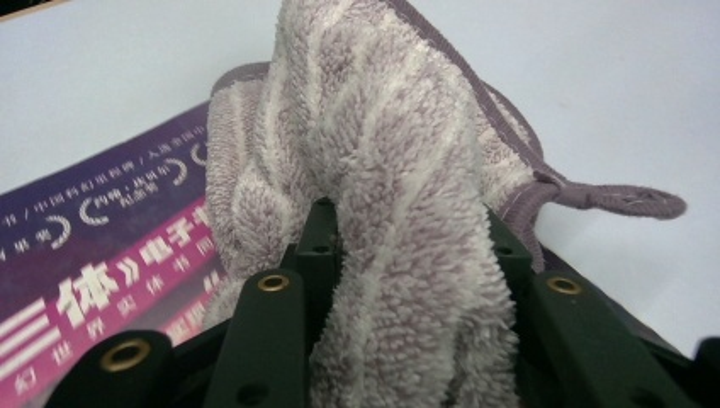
Prompt: Pixel (647, 155) farther than pixel (121, 249) by in millimeters? Roughly is fine. Just the number.
Response: 30

Prompt: Depth estimate for pixel (486, 313), please. (in millimeters) Roughly is fine. Just the number.
Response: 65

Prompt: please estimate depth for pixel (325, 70)
(in millimeters) Roughly is fine. Just the number.
Response: 89

Prompt: From the camera, how far is pixel (121, 276) in millimeters? Roughly is fine. Just the number.
Response: 123

Prompt: Calculate the distance from pixel (121, 249) to pixel (365, 90). (in millimeters) Roughly is fine. Just the number.
Response: 106

Prompt: Can you tell me which is farther away, pixel (484, 19) or pixel (365, 90)?
Response: pixel (484, 19)

